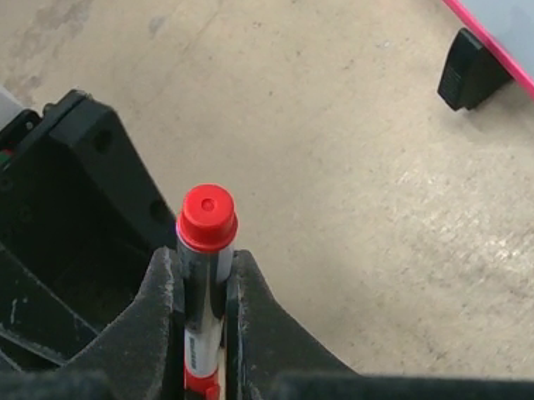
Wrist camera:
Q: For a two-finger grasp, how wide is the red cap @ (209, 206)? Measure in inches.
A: 0.4 inches.
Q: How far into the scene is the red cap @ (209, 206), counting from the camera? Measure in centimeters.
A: 10.9 centimeters.
